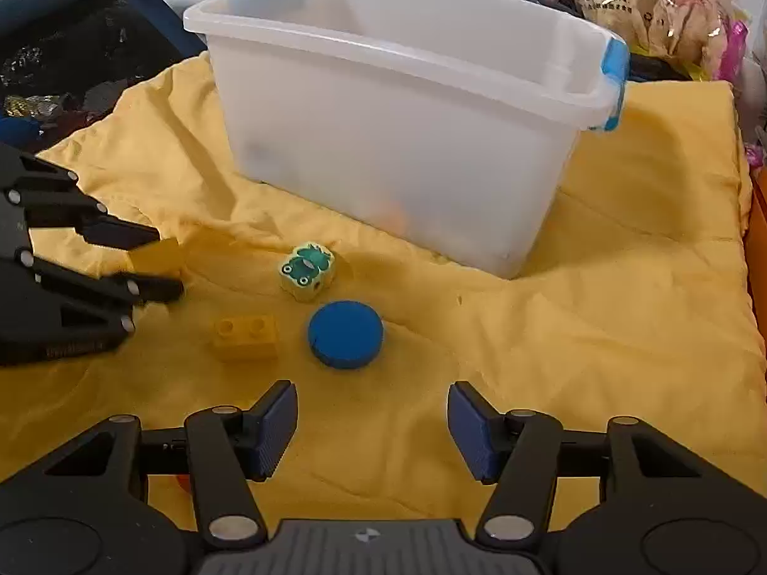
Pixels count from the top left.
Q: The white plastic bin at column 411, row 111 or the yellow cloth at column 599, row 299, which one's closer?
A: Closer: the white plastic bin
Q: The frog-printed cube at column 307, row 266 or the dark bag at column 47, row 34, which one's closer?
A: Closer: the frog-printed cube
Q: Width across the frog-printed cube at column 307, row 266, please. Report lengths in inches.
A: roughly 1.3 inches
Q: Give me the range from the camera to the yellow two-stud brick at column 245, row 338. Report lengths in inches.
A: The depth is 8.6 inches.
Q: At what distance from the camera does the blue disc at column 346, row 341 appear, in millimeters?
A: Roughly 231 millimeters from the viewpoint.
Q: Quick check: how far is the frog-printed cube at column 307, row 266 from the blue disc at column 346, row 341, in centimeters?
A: Approximately 5.2 centimeters.
